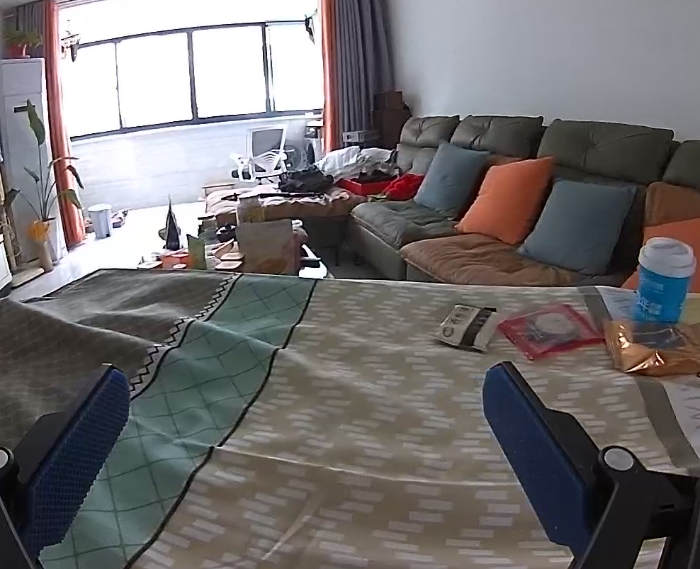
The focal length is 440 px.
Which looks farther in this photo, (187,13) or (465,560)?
(187,13)

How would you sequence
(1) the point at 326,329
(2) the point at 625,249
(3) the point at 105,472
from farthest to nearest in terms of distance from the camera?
1. (2) the point at 625,249
2. (1) the point at 326,329
3. (3) the point at 105,472

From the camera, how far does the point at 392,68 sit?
3301 millimetres

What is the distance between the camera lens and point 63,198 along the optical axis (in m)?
2.806

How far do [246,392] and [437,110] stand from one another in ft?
9.553

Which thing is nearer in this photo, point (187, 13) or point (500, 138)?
point (500, 138)

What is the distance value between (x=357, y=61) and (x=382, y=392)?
11.426 feet

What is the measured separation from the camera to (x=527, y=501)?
0.581ft

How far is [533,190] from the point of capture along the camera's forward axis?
151.8 cm

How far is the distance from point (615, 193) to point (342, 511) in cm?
138.2

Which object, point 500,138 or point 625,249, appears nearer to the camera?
point 625,249

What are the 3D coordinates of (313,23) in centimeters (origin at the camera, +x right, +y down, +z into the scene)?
(-33.0, -271.4, 395.4)

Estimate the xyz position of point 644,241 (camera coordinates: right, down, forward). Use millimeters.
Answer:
(899, -103, 1095)

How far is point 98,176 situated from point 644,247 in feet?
15.499

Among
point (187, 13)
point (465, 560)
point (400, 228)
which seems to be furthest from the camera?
point (187, 13)

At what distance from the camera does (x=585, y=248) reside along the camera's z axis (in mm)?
1229

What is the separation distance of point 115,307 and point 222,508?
258 mm

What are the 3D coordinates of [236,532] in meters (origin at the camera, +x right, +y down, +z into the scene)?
(-0.046, 0.109, 0.163)

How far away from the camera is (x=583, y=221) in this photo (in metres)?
1.255

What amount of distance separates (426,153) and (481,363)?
7.734 ft

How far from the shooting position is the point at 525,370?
0.899 feet

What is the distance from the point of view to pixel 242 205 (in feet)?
5.804

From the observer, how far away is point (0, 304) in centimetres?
30.6
